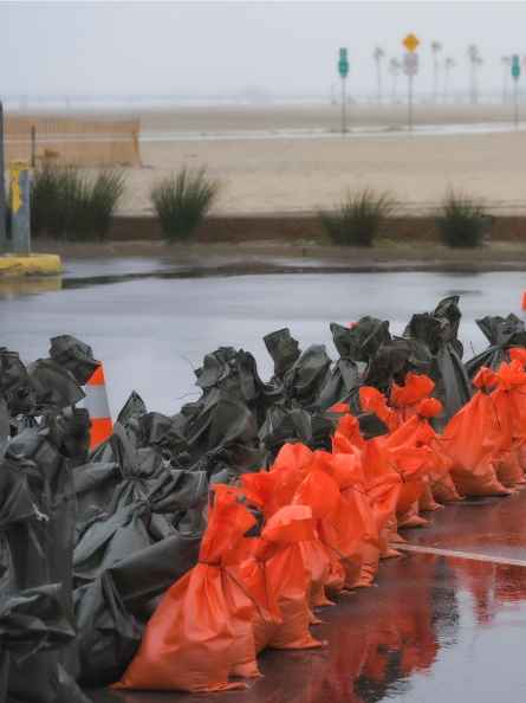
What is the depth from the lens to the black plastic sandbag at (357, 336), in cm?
1732.8
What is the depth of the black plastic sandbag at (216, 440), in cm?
1338.3
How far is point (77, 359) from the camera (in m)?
15.336
